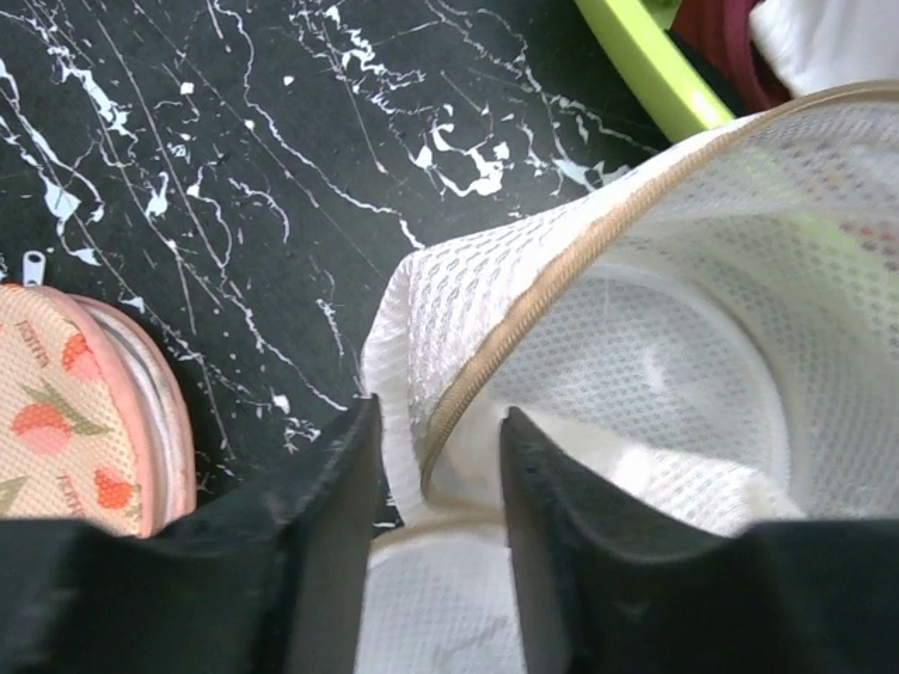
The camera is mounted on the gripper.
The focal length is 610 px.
Q: Figure out whether the flamingo-patterned pouch at (24, 413) lies left or right of the hand.
A: Left
Q: If we only count the gripper's forward direction, how far is the flamingo-patterned pouch at (24, 413) from the fingertips?
A: 55 millimeters
